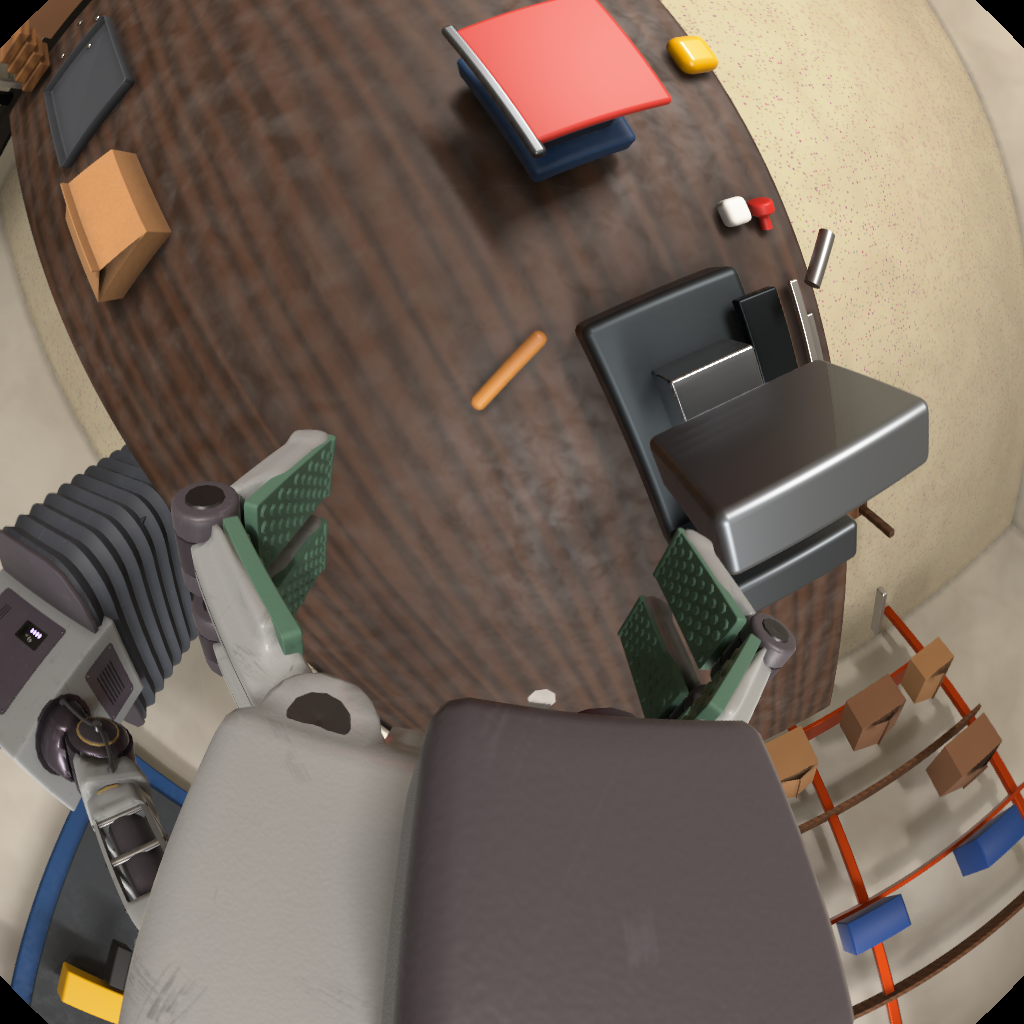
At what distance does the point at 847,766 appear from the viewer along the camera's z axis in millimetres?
1506

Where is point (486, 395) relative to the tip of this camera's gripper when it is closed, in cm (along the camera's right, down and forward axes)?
(-2.1, -13.4, 29.0)

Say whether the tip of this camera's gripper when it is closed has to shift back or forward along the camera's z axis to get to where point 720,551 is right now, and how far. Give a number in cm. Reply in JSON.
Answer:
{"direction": "forward", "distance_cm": 8.0}

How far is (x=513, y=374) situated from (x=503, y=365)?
0.014m

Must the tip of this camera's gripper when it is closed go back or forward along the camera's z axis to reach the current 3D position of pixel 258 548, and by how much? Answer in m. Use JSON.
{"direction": "back", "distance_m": 0.055}

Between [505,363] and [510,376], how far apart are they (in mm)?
15

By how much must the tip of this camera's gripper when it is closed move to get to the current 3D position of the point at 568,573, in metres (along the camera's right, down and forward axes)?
(0.083, 0.072, 0.425)

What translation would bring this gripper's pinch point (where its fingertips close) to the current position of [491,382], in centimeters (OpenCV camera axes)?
(-1.6, -14.7, 28.4)

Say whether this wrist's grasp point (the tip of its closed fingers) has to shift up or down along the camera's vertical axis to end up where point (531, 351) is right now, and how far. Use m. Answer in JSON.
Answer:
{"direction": "up", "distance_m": 0.176}

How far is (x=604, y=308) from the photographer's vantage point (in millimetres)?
396

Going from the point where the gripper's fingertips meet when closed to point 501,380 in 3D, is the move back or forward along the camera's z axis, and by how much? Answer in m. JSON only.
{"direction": "forward", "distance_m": 0.282}

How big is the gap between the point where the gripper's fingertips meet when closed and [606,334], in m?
0.297

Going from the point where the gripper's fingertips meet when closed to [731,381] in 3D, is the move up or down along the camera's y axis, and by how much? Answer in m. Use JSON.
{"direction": "up", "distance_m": 0.128}

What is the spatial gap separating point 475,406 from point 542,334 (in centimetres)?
10.4

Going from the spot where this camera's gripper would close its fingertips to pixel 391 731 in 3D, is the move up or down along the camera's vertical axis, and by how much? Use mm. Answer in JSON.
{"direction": "down", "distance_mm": 17}

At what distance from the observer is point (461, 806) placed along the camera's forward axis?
0.020 m

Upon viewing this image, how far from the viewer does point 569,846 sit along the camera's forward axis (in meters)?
0.019

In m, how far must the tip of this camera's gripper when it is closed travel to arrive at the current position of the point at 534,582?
0.441

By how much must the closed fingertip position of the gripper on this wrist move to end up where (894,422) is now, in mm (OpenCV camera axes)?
(234, -66, 34)

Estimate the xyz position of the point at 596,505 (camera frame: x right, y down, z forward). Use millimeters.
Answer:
(105, -8, 510)
